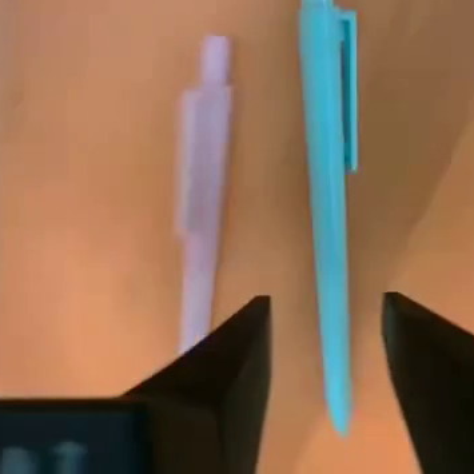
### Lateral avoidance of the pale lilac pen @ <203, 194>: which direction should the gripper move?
right

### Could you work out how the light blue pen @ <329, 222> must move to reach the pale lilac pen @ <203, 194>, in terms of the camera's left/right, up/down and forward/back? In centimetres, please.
left: 3.5; up: 0.8; back: 0.1

